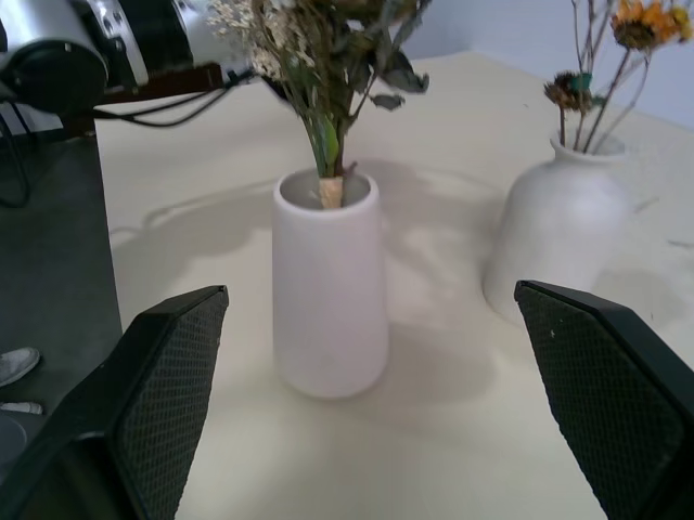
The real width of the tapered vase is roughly 66 millimeters.
